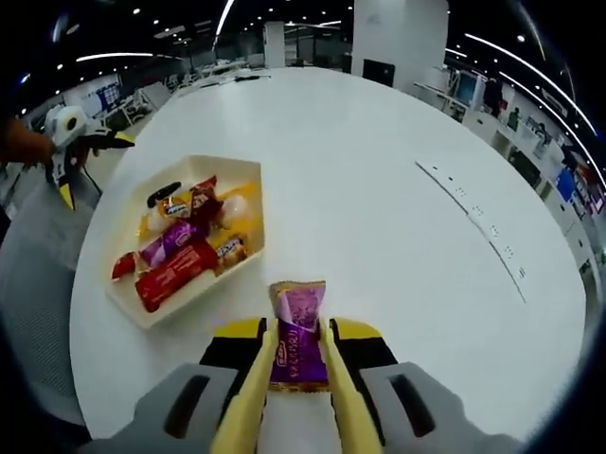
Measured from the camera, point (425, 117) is 489mm away.
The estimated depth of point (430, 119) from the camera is 484mm.
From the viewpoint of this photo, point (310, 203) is 219mm away.
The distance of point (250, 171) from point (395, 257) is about 178mm.
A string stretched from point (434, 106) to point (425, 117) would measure 2255mm.
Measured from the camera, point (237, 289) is 156mm away.
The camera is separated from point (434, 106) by 1788mm.
